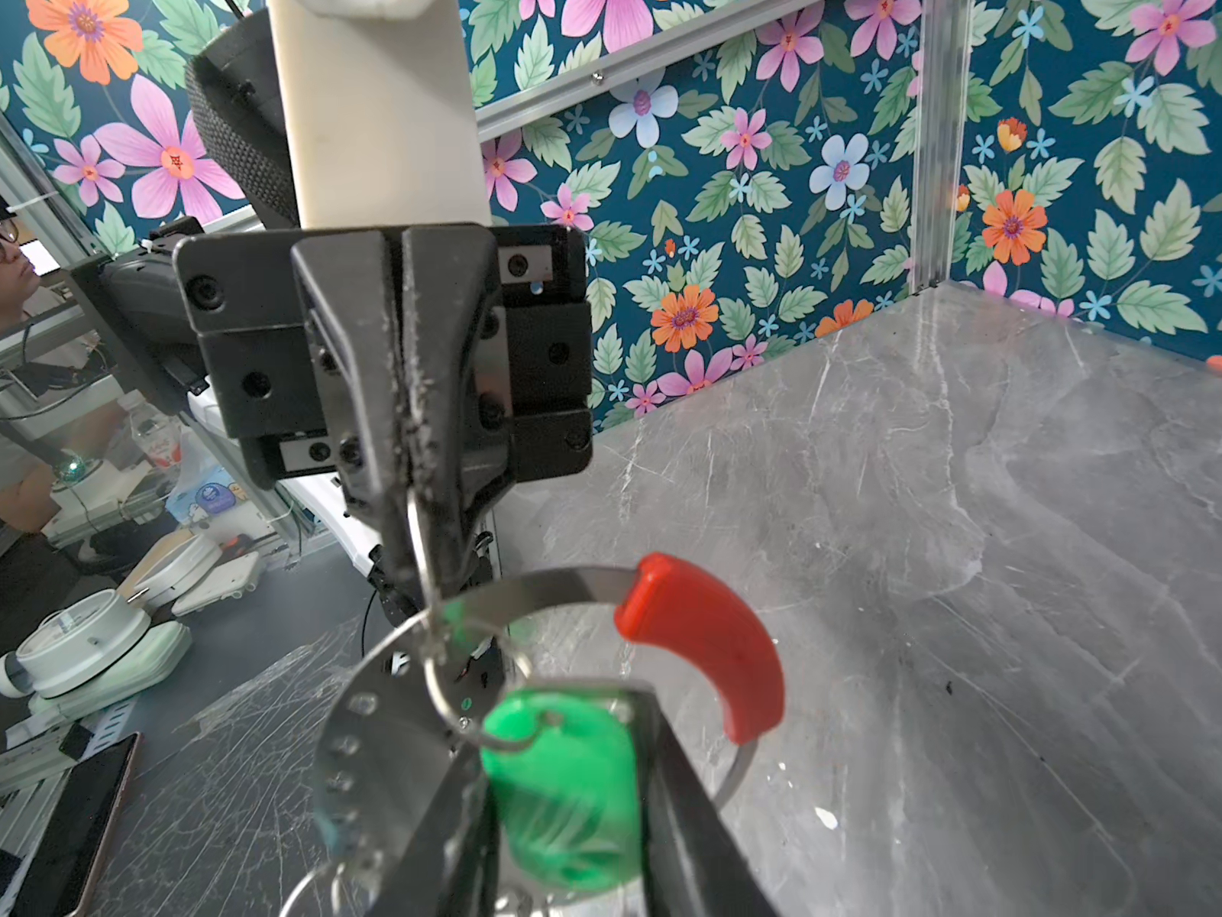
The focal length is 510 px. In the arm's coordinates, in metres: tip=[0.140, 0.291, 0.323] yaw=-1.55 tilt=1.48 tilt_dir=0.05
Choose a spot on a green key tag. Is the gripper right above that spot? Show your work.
Green key tag: pixel (562, 801)
Going straight down, the gripper lands at: (562, 736)
Error right in the image: about 0.003 m
Error up in the image: about -0.015 m
Image right, in the arm's axes = (cos(yaw), sin(yaw)) = (cos(-1.55), sin(-1.55)) = (0.021, -1.000)
Image up, in the arm's axes = (-sin(yaw), cos(yaw)) = (1.000, 0.021)
Move = error right * image right + error up * image up = 0.003 * (0.021, -1.000) + (-0.015) * (1.000, 0.021) = (-0.015, -0.003) m
New position = tip + move = (0.140, 0.291) + (-0.015, -0.003) = (0.125, 0.288) m
Distance to move = sqrt((-0.015)^2 + (-0.003)^2) = 0.015 m
Lined up (within 0.02 m)? 0.015 < 0.02, so yes
